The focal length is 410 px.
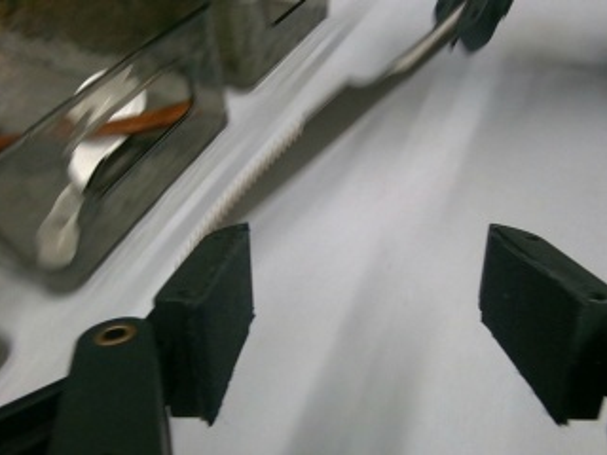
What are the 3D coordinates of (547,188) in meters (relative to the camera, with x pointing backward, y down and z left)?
(-0.237, -0.023, -0.146)

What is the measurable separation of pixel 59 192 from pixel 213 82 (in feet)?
0.37

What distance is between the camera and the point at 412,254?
0.689 ft

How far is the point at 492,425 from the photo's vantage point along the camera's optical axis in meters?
0.16

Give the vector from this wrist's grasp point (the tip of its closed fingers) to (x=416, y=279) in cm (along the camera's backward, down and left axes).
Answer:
(-8.9, 1.9, -3.9)

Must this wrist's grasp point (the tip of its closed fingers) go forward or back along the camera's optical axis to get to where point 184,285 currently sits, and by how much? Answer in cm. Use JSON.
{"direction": "back", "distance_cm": 3.7}

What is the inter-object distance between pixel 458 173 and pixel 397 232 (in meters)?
0.06

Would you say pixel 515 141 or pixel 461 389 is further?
pixel 515 141

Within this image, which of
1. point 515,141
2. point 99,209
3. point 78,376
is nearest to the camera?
point 78,376

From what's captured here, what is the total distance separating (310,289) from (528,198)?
141mm

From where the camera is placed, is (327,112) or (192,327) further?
(327,112)

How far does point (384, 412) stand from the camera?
164 millimetres

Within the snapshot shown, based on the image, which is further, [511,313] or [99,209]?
[99,209]

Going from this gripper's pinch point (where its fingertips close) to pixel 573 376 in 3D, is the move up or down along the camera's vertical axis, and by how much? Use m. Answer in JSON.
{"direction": "down", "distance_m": 0.018}

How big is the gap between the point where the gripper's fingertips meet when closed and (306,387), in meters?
0.09

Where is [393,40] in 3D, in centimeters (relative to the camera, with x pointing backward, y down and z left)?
(-34.2, -15.8, -7.6)

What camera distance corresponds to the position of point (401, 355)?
0.585ft

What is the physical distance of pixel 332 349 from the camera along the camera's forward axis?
181mm

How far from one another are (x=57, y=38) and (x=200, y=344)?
328 mm

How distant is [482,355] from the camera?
17.7 cm

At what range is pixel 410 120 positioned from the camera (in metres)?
0.28

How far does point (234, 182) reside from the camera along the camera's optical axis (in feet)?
0.80

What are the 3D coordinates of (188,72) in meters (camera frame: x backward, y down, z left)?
(-0.225, -0.083, 0.061)

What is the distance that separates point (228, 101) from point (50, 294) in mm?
165

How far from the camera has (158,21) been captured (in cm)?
26.0

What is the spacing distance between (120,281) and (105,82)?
91 millimetres

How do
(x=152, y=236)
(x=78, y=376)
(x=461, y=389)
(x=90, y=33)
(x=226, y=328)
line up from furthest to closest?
(x=90, y=33) → (x=152, y=236) → (x=461, y=389) → (x=226, y=328) → (x=78, y=376)
